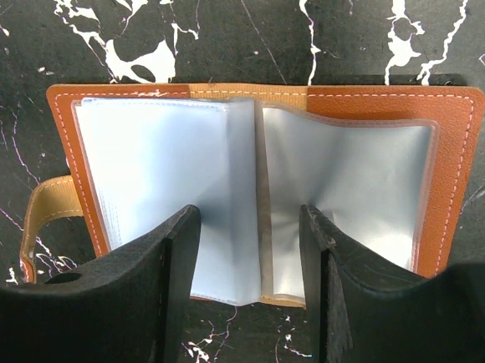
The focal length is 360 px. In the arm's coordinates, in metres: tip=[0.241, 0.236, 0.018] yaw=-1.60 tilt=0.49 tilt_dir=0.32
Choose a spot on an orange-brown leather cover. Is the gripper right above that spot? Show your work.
Orange-brown leather cover: pixel (449, 104)
Where the gripper would land: (247, 213)
Gap right in the image ≈ 0.071 m
Gap up in the image ≈ 0.047 m
Image right, in the arm's axes = (cos(yaw), sin(yaw)) = (cos(-1.60), sin(-1.60)) = (-0.029, -1.000)
Image up, in the arm's axes = (-sin(yaw), cos(yaw)) = (1.000, -0.029)
Move = gap right × image right + gap up × image up = 0.071 × (-0.029, -1.000) + 0.047 × (1.000, -0.029) = (0.045, -0.072) m
Target = tip + move = (0.241, 0.236) + (0.045, -0.072) = (0.286, 0.164) m
Length of the move = √(0.045² + (-0.072)²) = 0.085 m
Lined up (within 0.02 m)? 0.085 ≥ 0.02, so no
